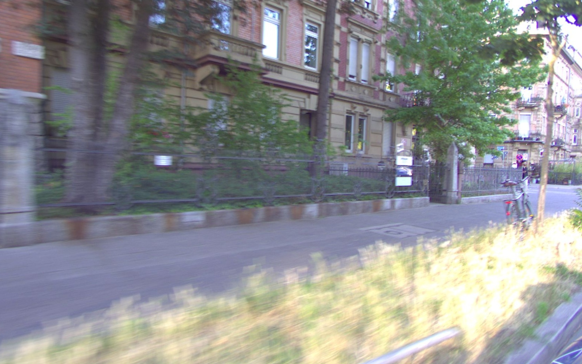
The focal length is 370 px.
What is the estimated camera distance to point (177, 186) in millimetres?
7032

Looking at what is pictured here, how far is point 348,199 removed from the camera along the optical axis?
9216mm

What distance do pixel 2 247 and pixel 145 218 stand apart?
1.87 metres

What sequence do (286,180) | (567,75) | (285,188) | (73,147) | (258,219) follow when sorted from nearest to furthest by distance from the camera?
(73,147) < (258,219) < (285,188) < (286,180) < (567,75)

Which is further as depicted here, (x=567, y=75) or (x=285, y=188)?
(x=567, y=75)

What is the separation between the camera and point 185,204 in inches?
252

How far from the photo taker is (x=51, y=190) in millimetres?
5670

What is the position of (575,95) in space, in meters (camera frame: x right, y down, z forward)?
(39.66, -11.66, 54.49)

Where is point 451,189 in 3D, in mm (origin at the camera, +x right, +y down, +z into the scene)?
(5407, 247, 12965)

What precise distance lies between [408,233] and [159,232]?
4455 millimetres

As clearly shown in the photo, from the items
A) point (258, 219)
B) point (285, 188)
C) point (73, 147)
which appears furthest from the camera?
point (285, 188)

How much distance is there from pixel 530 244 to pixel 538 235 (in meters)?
0.27

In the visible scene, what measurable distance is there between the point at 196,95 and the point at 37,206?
315 inches

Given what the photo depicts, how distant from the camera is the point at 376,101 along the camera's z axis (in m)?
19.2

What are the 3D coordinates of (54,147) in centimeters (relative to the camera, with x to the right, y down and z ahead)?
(-328, -45, 493)

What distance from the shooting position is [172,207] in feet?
20.4

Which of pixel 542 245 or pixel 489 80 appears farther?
pixel 489 80

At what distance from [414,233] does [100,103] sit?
609 cm

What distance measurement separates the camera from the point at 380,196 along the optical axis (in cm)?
1042

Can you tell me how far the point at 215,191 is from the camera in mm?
7187

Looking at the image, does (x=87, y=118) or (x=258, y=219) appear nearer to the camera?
(x=87, y=118)

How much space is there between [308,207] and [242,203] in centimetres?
172

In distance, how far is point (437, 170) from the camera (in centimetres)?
1465
